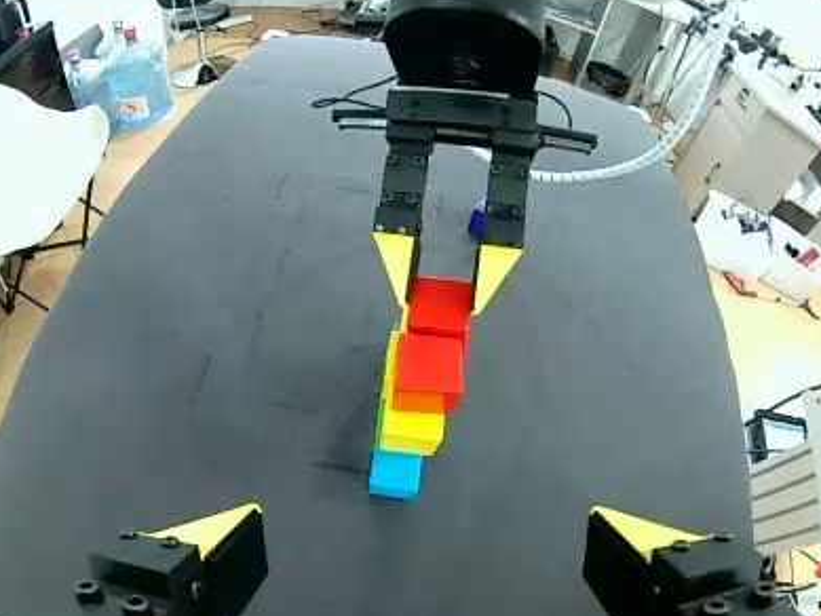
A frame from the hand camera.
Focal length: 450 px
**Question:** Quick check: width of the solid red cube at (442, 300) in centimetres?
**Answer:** Approx. 3.1 centimetres.

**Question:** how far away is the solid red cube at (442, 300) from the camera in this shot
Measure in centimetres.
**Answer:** Approx. 23.2 centimetres.

